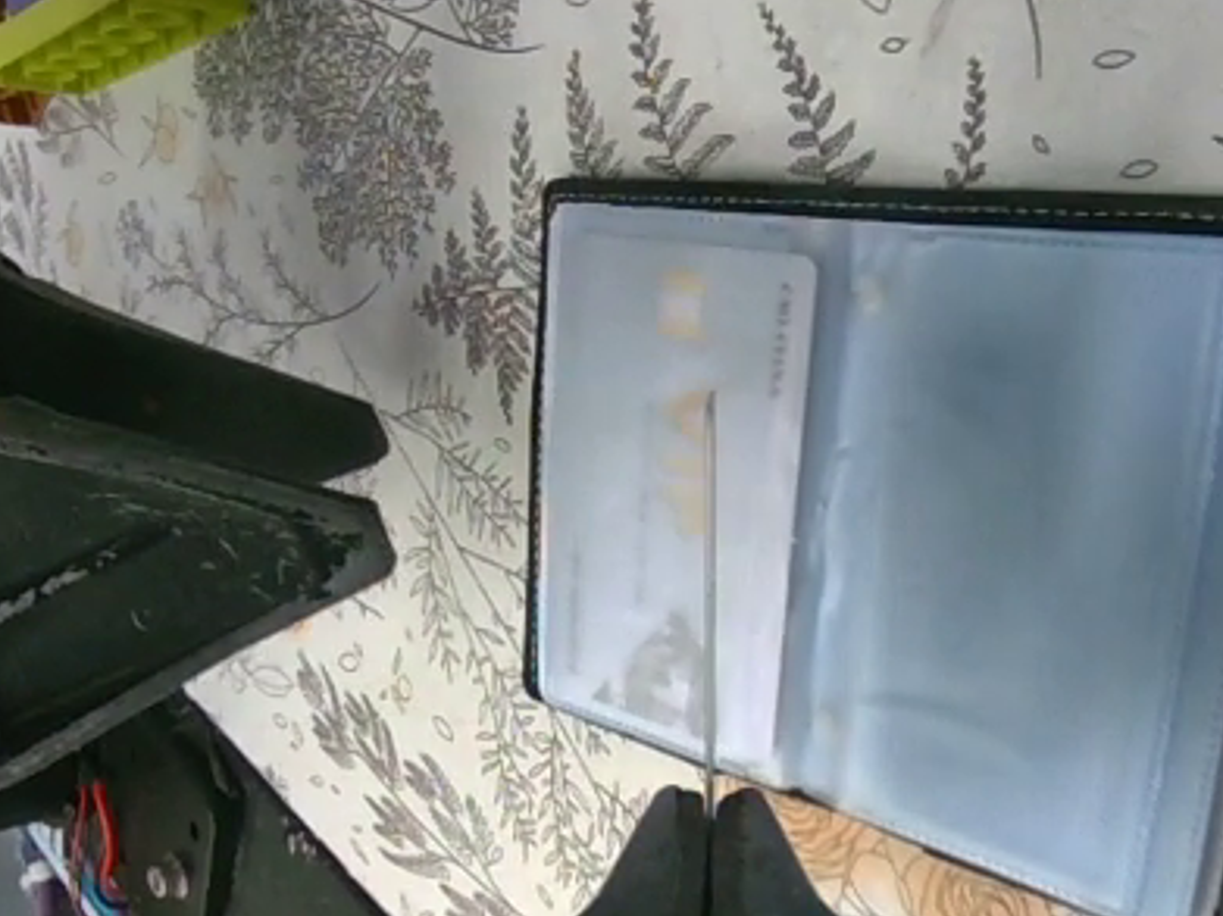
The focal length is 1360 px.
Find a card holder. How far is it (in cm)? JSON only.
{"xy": [1033, 601], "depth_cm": 19.6}
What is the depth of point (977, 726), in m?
0.20
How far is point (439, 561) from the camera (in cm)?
30.6
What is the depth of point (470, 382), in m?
0.29
